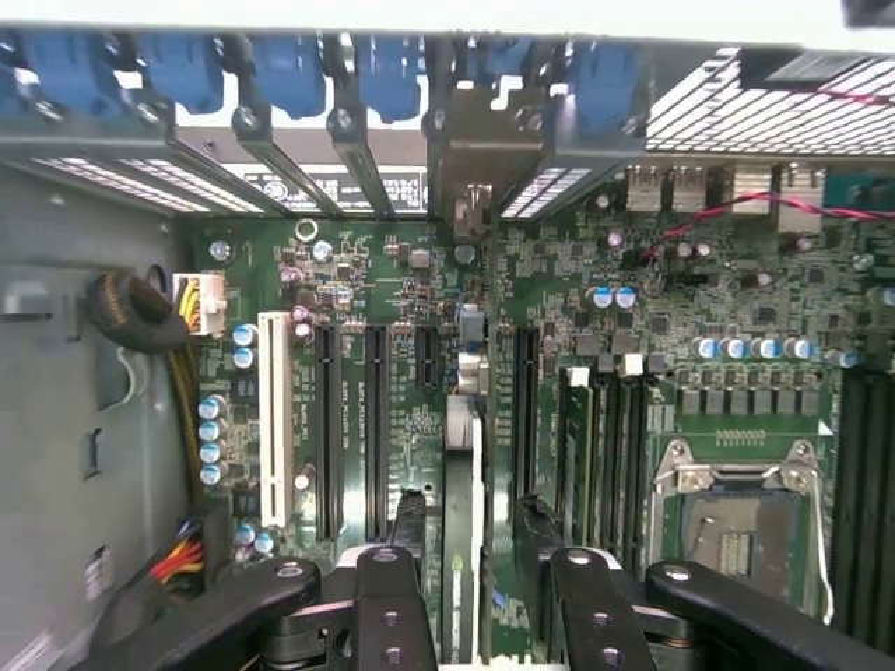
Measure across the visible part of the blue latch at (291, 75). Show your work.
Real size: about 1.2 cm
Edge pixels: (256, 79), (322, 73)
Apparent size = sqrt((322 - 256)^2 + (79 - 73)^2) = 66 px
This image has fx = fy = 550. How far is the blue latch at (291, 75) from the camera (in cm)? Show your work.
Distance from the camera = focal length * real size / apparent size = 550 * 1.2 / 66 = 10.0 cm
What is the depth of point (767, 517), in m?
0.24
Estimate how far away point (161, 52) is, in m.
0.10
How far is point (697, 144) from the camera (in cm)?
18.6
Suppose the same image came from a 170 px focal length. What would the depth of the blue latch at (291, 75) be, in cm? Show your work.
Distance from the camera = focal length * real size / apparent size = 170 * 1.2 / 66 = 3.1 cm
